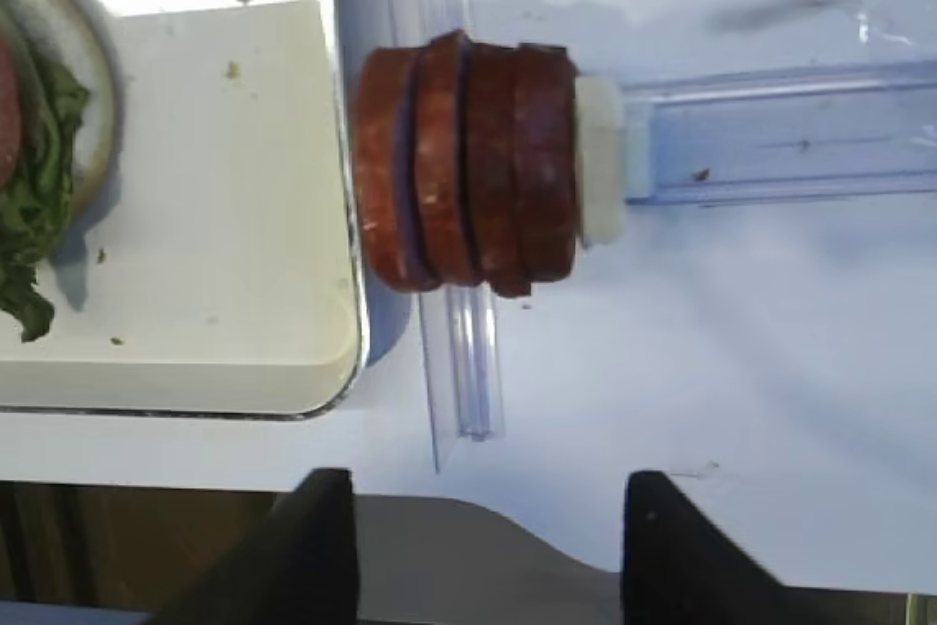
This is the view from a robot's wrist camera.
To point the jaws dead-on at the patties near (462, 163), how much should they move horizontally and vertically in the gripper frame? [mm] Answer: left: 6 millimetres, then up: 31 millimetres
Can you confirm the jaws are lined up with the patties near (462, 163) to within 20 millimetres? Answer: no
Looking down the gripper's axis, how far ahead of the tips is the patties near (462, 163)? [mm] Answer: 83 millimetres
